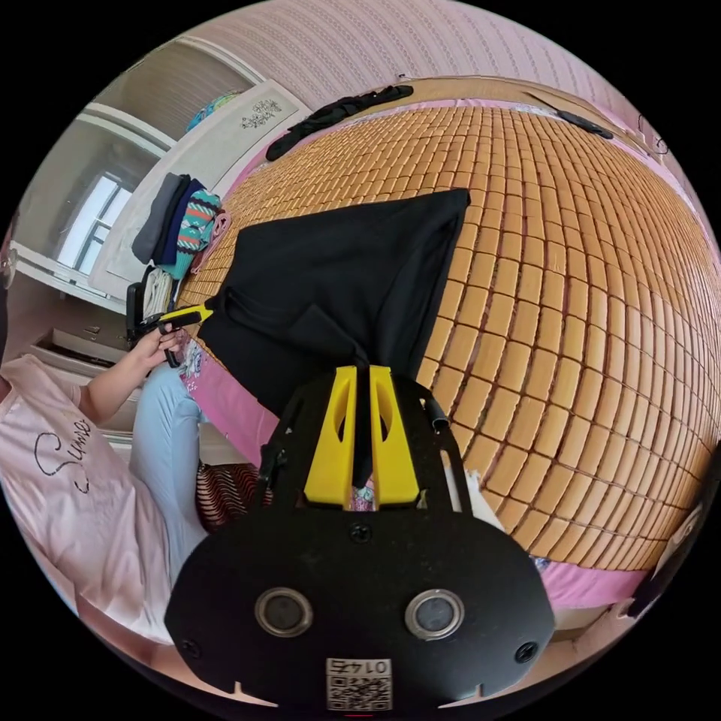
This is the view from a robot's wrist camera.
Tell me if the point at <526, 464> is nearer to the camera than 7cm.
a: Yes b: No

b

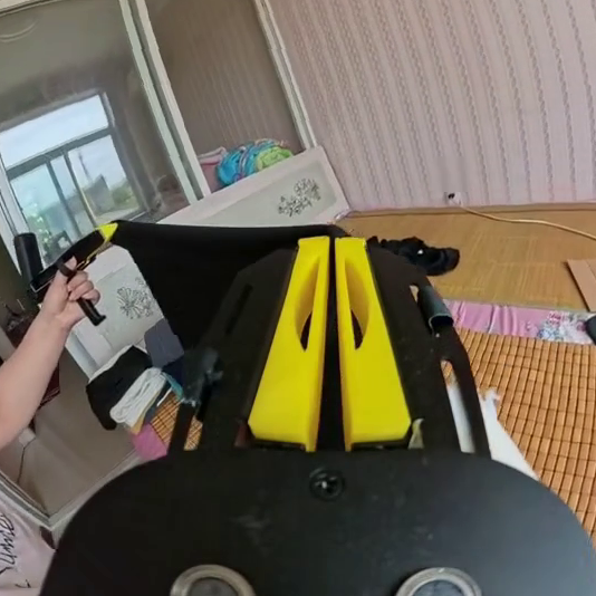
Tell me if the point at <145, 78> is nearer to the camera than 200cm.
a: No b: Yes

b

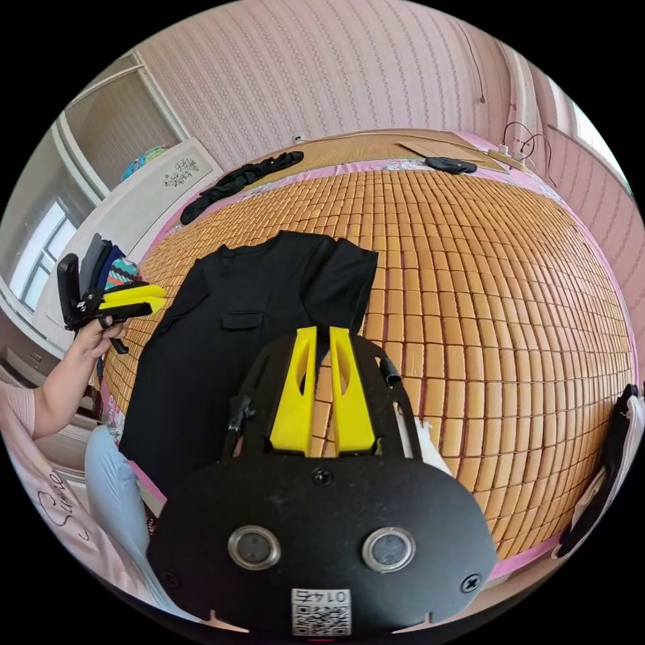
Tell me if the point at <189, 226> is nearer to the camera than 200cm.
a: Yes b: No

a

